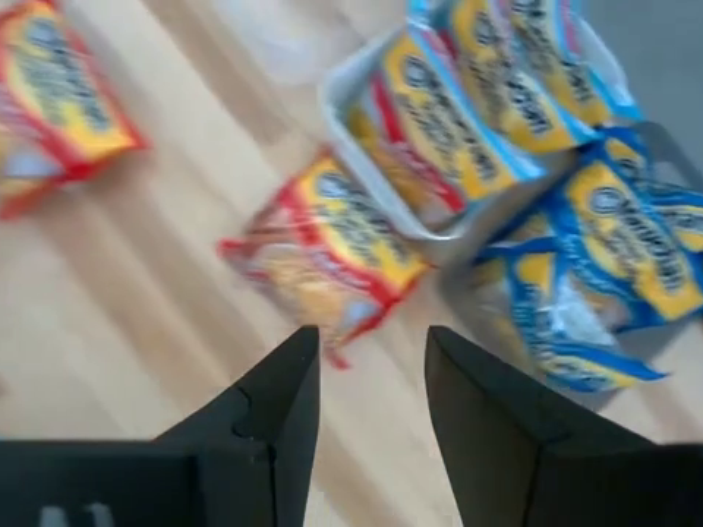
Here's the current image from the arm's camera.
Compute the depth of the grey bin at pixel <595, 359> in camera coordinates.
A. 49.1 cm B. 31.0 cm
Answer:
B.
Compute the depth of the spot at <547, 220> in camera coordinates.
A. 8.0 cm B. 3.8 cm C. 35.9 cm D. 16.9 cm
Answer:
C.
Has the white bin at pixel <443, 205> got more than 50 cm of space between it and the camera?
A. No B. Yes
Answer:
A.
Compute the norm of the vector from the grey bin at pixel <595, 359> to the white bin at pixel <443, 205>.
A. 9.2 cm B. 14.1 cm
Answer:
B.
